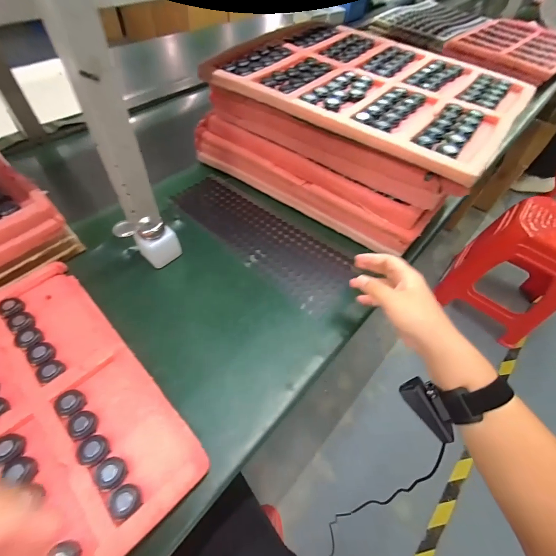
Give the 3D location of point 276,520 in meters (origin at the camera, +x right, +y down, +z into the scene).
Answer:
(-0.003, 0.703, 0.876)

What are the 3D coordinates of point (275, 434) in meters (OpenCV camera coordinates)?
(-0.008, 0.547, 1.056)

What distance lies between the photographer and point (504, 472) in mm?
291

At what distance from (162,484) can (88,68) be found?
446 millimetres

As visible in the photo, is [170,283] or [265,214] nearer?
[170,283]

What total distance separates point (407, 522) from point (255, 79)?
1.225 m

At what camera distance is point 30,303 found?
0.434 m

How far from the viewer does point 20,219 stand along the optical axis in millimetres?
422

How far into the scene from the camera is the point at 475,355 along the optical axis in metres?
0.315

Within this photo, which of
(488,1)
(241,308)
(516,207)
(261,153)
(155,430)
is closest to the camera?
(155,430)

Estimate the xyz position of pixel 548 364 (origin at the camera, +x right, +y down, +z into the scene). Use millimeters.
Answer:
(1365, 436, 1529)

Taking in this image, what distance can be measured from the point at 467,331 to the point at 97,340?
152.0 cm

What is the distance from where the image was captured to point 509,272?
1.570 meters

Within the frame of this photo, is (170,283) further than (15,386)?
Yes

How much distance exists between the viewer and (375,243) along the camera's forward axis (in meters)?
0.536

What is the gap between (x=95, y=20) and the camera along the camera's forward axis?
0.988 feet

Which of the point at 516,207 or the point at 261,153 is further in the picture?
the point at 516,207

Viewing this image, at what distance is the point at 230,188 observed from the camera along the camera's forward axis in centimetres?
63.9

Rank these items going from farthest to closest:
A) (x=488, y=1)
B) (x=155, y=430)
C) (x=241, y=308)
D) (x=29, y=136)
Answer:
(x=488, y=1) → (x=29, y=136) → (x=241, y=308) → (x=155, y=430)

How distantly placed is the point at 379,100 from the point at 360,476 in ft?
3.538

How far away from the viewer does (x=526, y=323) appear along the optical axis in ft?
4.026

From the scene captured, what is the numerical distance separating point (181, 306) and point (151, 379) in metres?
0.116

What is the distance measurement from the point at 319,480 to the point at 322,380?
31.0 centimetres
